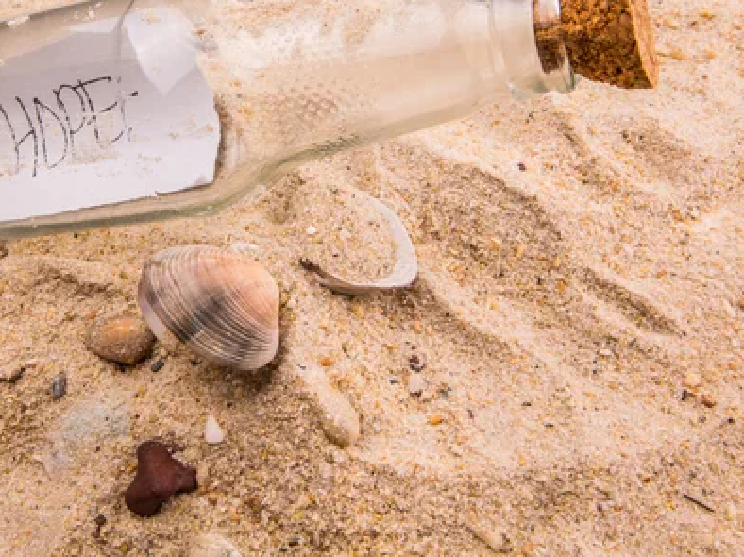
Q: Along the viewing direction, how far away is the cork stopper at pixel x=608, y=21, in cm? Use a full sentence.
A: The distance from the camera to the cork stopper at pixel x=608, y=21 comes out to 23.0 centimeters.
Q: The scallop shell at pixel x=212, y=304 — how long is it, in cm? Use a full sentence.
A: Taking its longest dimension, the scallop shell at pixel x=212, y=304 measures about 3.7 centimeters.
